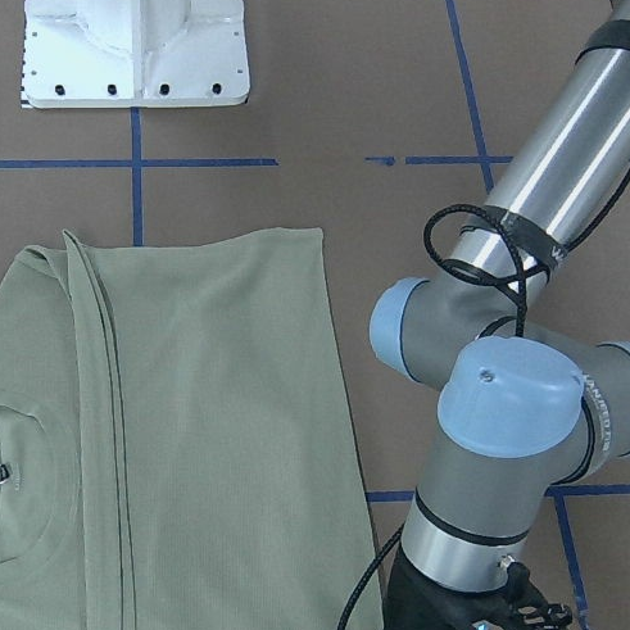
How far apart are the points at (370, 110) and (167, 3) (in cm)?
26.5
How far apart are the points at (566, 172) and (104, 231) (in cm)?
48.2
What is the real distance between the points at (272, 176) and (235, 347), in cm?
23.7
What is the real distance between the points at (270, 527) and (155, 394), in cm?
17.2
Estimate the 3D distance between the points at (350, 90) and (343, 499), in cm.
51.9
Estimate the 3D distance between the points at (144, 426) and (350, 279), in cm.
28.3
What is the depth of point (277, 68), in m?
1.068
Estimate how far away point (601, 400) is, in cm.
54.7
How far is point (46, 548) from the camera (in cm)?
80.6
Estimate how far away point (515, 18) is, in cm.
112.3
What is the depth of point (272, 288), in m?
0.925
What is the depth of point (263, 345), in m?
0.891
